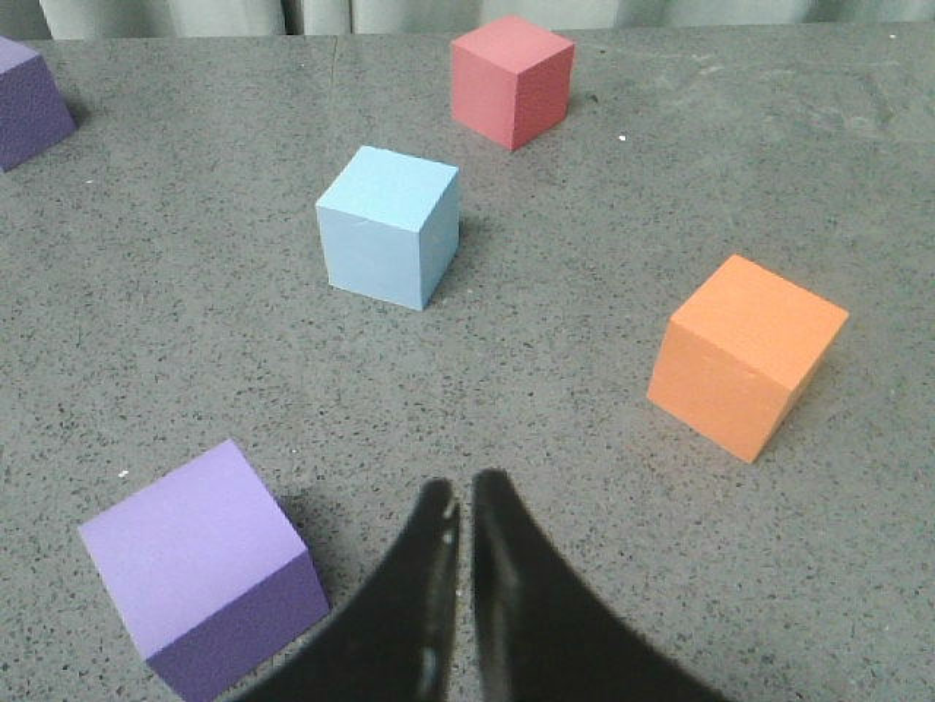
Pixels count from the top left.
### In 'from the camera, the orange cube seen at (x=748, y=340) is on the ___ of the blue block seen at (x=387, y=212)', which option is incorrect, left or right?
left

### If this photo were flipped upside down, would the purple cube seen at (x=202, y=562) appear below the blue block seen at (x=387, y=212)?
no

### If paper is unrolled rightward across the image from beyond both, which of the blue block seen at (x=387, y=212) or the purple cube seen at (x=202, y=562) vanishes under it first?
the purple cube

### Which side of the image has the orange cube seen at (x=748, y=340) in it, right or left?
right

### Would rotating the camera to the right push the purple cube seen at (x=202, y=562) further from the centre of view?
yes

